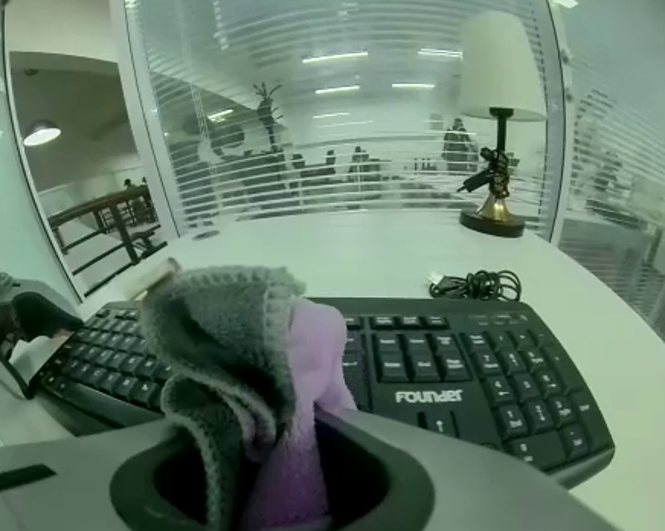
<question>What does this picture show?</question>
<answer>A gripper's view of a white desk by a window with blinds, with a computer keyboard, a lamp, a coiled cable and a folded cloth on or above it.</answer>
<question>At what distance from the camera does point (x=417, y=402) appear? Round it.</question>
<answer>It's about 11 centimeters away.</answer>
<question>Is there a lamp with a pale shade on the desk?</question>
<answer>Yes, a lamp with a pale shade stands near the back of the desk.</answer>
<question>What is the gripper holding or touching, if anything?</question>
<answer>The gripper appears to be holding a grey and purple cloth.</answer>
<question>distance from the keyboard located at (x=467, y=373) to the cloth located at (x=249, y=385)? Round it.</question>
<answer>I'd say 13 centimeters.</answer>
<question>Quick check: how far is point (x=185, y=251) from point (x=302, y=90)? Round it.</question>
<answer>I'd say 45 centimeters.</answer>
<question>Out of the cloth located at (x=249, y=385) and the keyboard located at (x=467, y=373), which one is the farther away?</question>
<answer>The keyboard is farther.</answer>
